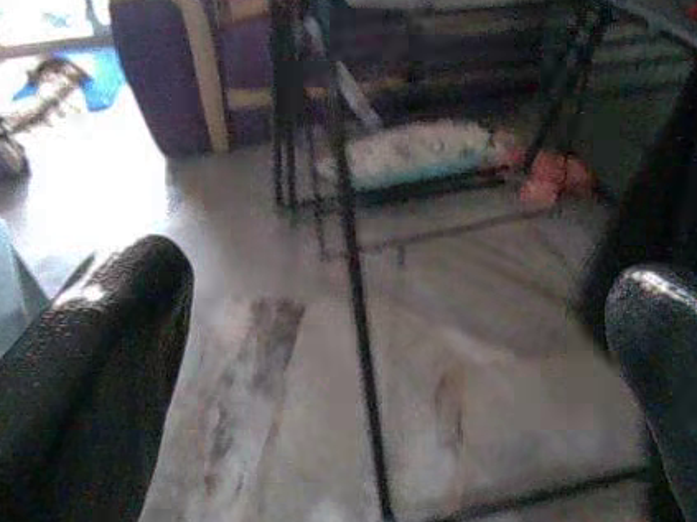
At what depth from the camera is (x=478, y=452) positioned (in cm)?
97.4

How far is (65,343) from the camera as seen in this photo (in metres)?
0.070

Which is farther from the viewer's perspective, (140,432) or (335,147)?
(335,147)

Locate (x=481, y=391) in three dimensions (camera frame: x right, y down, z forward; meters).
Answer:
(0.209, 0.204, 1.061)

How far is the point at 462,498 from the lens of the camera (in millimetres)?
922

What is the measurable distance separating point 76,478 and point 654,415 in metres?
0.073

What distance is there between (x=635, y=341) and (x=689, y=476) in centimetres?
1.9

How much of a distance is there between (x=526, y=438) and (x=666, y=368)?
3.137 ft

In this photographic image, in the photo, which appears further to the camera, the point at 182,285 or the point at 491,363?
the point at 491,363

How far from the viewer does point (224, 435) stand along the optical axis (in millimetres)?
1029

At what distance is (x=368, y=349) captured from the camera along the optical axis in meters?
0.789

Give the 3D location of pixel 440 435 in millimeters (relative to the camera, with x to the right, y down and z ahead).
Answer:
(136, 258, 1002)

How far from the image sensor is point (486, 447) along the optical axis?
978 mm

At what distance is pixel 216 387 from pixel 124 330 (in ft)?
3.494

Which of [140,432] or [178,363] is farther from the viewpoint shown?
[178,363]

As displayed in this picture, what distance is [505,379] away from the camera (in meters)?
1.076

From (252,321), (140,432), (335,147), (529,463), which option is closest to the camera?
(140,432)

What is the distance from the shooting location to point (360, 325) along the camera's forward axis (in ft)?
2.561

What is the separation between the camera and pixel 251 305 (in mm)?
1254

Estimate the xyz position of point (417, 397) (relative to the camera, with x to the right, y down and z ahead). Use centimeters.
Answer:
(10.8, 21.3, 105.7)

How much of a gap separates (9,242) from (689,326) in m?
1.082

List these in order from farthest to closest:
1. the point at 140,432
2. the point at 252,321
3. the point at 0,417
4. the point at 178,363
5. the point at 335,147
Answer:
the point at 252,321 → the point at 335,147 → the point at 178,363 → the point at 140,432 → the point at 0,417

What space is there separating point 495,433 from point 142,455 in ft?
3.184
